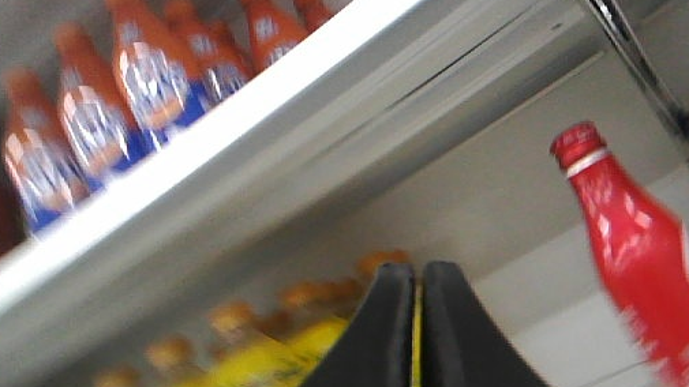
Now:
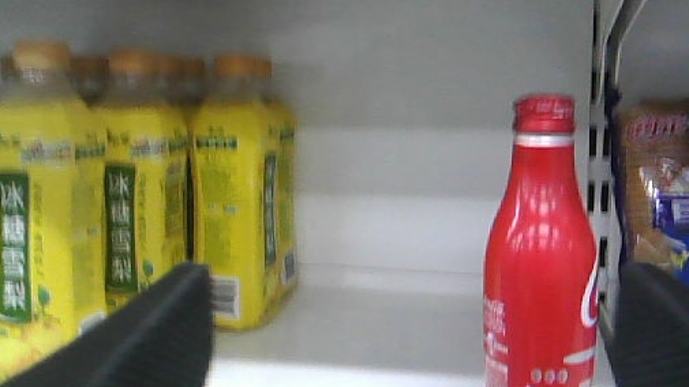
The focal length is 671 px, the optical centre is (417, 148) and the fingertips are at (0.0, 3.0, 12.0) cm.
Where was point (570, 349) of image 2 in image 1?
out of view
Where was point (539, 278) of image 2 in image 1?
[640, 268]
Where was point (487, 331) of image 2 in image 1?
[638, 342]
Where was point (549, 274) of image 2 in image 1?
[646, 260]
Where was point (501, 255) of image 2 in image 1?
[609, 271]
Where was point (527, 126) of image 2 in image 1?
[567, 160]
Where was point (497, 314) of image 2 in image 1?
[633, 317]
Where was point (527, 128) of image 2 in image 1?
[569, 161]
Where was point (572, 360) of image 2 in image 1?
out of view
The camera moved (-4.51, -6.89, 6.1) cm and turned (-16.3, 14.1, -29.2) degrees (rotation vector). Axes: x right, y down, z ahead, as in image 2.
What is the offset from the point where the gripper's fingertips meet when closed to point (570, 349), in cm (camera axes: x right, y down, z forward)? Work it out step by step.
In image 1: out of view, so can't triangulate
Depth ≈ 30.5 cm
Right of the camera = (x − centre x) × depth / focal length = (570 − 417) × 30.5 / 671 = 7.0 cm
Down from the camera = (y − centre y) × depth / focal length = (349 − 148) × 30.5 / 671 = 9.1 cm
From the fingertips = (right, down, depth) − fingertips = (7.0, 9.1, 30.5) − (0.0, 3.0, 12.0) = (7.0, 6.1, 18.5) cm
Between the fingers? no
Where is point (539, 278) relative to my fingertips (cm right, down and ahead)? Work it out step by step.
In image 1: (640, 268)
Lens distortion: small
Corrected for the turn = (640, 268) rotated by (16.3, -14.1, 29.2) degrees = (436, 129)
Shift in y = 129 − 278 = -149 px
Pixels from centre = 129 − 148 = -19 px
Depth = (focal length × move down − pixels from centre × move ahead) / shift = (671 × (-6.89) − (-19) × 6.1) / (-149) = (-4623.19 − (-115.9)) / (-149) = -4507.29 / (-149) = 30.3 cm
Right of the camera = (x − centre x) × depth / focal length = (539 − 417) × 30.3 / 671 = 5.5 cm
Down from the camera = (y − centre y) × depth / focal length = (278 − 148) × 30.3 / 671 = 5.9 cm
From the fingertips = (right, down, depth) − fingertips = (5.5, 5.9, 30.3) − (0.0, 3.0, 12.0) = (5.5, 2.9, 18.3) cm
Between the fingers? no
